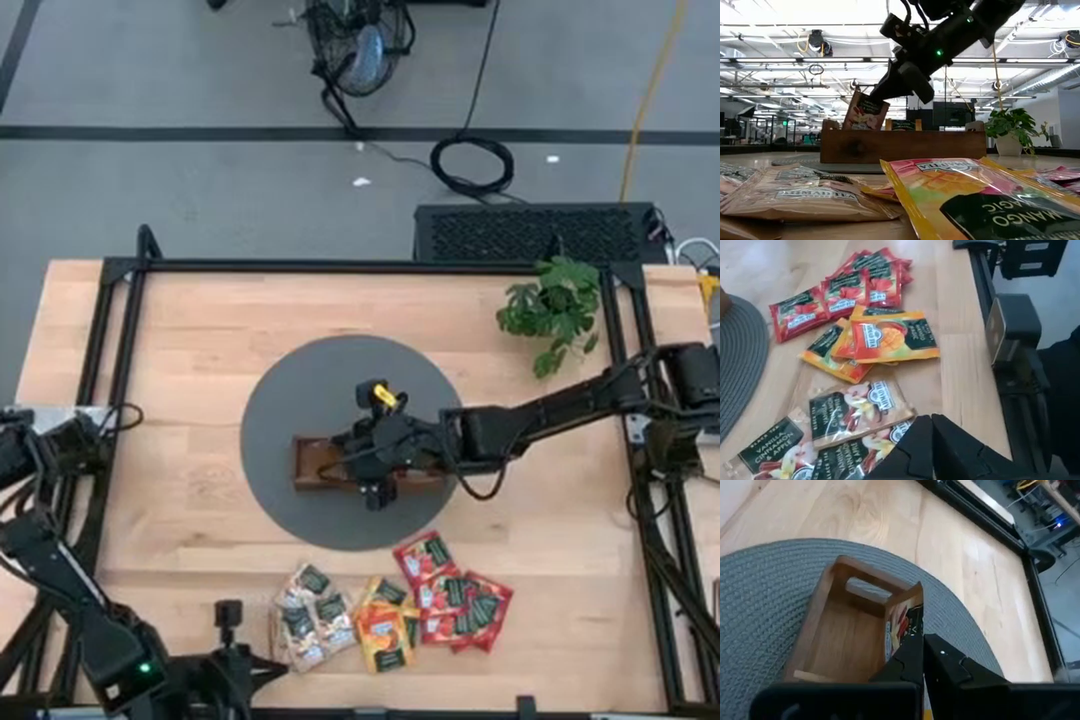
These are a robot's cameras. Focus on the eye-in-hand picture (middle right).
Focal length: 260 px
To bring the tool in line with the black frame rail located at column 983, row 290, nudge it right.
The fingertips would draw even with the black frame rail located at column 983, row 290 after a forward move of 21 cm.
